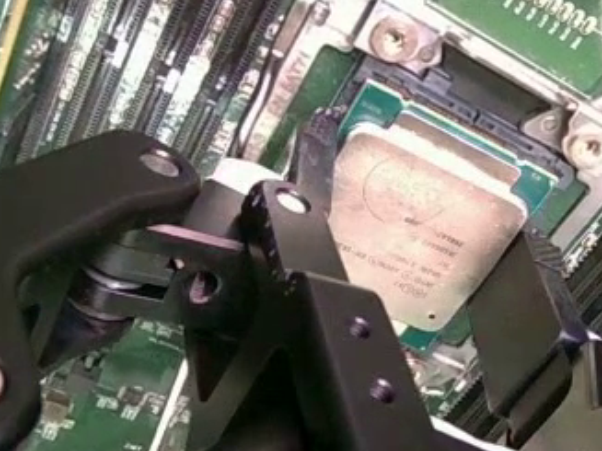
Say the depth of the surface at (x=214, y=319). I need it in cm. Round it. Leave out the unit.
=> 11
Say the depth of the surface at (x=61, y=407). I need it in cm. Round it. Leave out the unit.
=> 19
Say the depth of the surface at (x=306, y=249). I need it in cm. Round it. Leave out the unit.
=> 10
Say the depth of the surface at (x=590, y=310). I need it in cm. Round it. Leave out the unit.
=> 17
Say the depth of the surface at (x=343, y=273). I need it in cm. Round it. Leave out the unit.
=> 10
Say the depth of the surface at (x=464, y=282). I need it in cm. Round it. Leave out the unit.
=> 16
